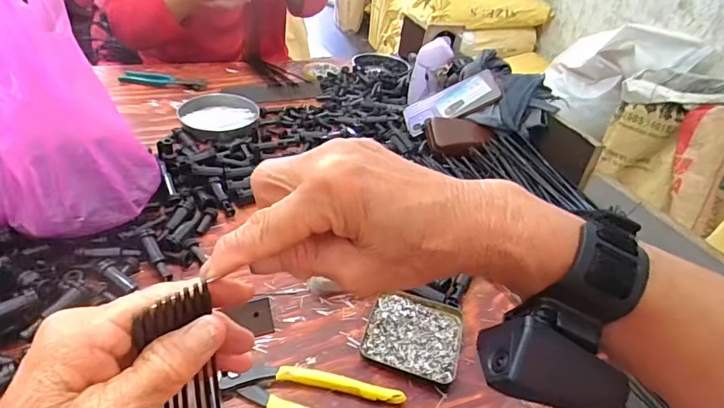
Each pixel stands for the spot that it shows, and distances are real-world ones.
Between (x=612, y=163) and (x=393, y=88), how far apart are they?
95.8 centimetres

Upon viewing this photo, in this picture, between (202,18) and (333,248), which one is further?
(202,18)

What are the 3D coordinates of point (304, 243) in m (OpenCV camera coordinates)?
(-0.028, 0.019, 0.229)

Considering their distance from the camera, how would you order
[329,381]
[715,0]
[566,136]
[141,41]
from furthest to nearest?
[715,0] → [141,41] → [566,136] → [329,381]

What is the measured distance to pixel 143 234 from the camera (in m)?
0.518

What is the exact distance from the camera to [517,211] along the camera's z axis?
8.59 inches

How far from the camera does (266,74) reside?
93.1 cm

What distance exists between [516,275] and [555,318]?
0.090 feet

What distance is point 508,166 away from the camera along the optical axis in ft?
2.262

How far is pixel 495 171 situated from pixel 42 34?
1.865 feet

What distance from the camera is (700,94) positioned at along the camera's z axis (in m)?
1.398

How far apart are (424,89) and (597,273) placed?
25.65 inches

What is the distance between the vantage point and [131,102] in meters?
0.812

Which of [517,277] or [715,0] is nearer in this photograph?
[517,277]

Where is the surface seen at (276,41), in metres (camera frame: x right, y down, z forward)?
(-0.215, -0.407, 1.171)

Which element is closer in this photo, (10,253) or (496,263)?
(496,263)

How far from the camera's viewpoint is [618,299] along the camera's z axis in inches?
8.22

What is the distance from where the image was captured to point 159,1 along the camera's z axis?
89.1 centimetres

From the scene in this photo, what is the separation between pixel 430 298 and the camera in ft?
1.693

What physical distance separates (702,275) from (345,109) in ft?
2.209

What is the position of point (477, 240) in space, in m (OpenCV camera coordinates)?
(0.052, 0.017, 0.209)

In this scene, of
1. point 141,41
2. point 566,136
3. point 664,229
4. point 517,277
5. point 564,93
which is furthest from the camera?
point 564,93

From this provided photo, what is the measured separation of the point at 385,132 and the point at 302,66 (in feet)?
1.195
